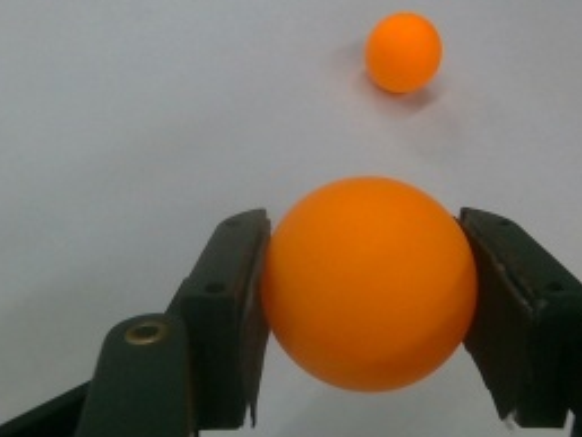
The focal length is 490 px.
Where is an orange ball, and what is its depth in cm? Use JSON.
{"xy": [371, 282], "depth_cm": 7.0}
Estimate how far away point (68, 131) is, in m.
0.225
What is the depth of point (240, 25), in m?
0.281
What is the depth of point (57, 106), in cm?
23.2
